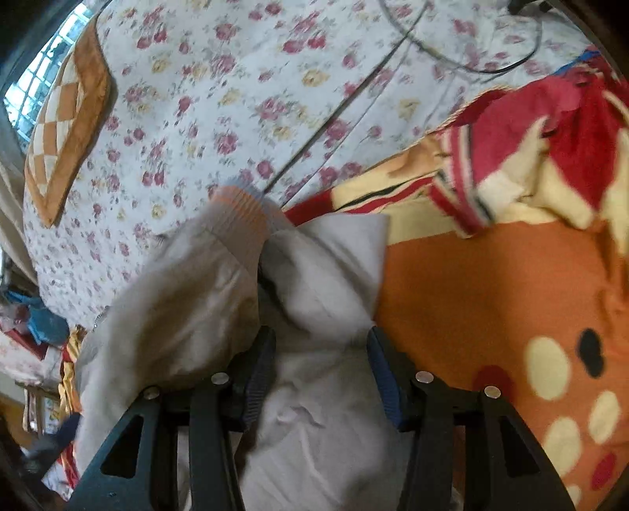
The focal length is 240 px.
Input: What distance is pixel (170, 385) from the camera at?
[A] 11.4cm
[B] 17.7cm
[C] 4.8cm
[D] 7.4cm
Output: [D] 7.4cm
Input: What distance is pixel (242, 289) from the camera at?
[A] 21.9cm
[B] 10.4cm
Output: [B] 10.4cm
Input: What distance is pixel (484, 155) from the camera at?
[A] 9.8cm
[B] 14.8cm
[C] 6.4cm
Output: [B] 14.8cm
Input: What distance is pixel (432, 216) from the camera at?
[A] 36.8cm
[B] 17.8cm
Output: [B] 17.8cm
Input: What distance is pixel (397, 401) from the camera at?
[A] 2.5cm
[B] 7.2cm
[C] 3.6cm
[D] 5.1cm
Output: [B] 7.2cm
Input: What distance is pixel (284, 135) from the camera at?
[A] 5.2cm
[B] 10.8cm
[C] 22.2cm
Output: [C] 22.2cm
